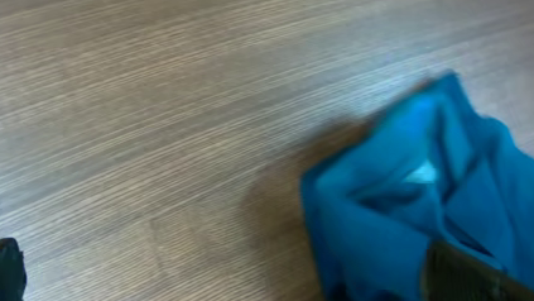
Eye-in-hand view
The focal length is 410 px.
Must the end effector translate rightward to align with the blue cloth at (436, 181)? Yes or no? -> yes
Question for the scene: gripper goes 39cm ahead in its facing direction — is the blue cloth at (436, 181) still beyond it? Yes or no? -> no
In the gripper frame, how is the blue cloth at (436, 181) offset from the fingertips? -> right by 18.7cm, down by 14.2cm and forward by 22.8cm
